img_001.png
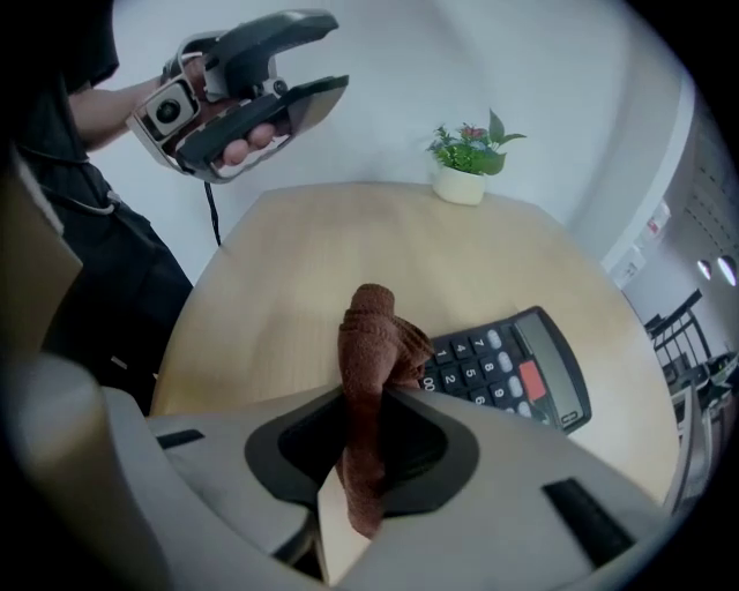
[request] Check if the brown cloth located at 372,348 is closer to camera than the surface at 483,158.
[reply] Yep.
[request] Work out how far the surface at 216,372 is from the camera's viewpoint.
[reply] 12.3 centimetres.
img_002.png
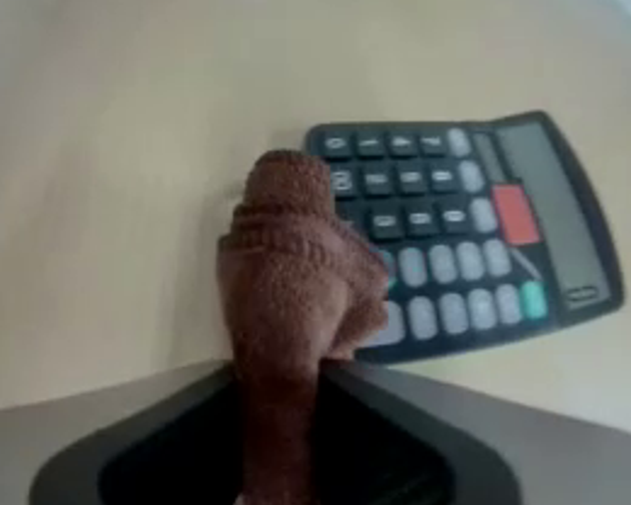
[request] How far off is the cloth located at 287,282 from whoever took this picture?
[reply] 9.9 centimetres.
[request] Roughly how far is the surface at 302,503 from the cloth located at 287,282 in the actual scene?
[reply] 6.3 centimetres.
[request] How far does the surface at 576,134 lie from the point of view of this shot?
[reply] 26.5 centimetres.
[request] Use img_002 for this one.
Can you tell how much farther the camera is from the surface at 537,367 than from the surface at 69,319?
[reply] 4.9 centimetres.
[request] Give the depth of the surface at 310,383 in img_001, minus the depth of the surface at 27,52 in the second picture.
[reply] -2.8 centimetres.
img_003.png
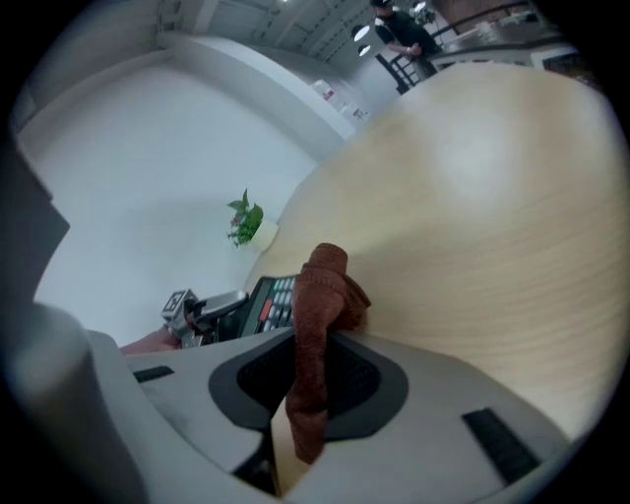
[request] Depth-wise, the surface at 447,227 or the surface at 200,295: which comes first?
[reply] The surface at 447,227.
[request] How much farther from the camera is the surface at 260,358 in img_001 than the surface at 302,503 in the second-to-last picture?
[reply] 3.9 centimetres.
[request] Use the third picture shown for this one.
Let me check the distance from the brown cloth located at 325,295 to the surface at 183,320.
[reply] 26.8 centimetres.
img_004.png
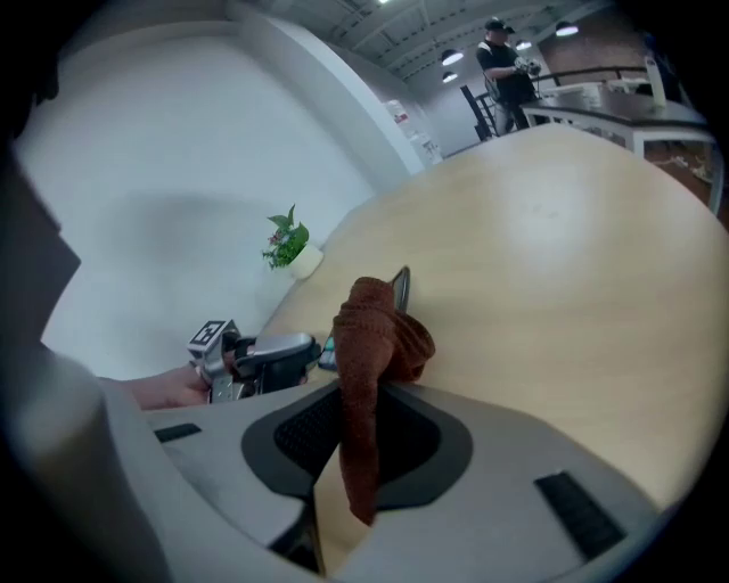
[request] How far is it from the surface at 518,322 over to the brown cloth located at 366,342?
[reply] 13.3 centimetres.
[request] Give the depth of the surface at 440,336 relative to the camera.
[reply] 16.0 centimetres.
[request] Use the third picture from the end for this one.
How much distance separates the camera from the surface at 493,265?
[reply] 15.6 centimetres.
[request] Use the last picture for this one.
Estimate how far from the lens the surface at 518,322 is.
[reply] 11.7 centimetres.
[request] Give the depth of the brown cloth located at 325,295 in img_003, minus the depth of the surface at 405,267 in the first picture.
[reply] -12.0 centimetres.
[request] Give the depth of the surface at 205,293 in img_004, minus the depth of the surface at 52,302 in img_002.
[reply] 30.0 centimetres.
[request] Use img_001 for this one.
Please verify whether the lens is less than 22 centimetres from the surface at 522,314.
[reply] Yep.
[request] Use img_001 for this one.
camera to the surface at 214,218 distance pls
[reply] 22.4 centimetres.
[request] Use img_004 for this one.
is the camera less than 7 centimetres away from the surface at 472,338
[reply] Nope.
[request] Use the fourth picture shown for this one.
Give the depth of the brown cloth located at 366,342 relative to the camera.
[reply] 9.7 centimetres.
